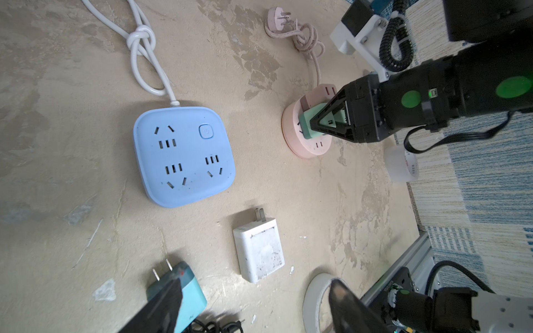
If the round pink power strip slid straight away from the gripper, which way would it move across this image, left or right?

right

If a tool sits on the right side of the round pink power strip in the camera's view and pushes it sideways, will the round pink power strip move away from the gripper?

no

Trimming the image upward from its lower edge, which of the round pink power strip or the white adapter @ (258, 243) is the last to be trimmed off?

the round pink power strip

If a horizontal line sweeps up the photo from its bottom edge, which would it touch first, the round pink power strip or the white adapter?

the white adapter

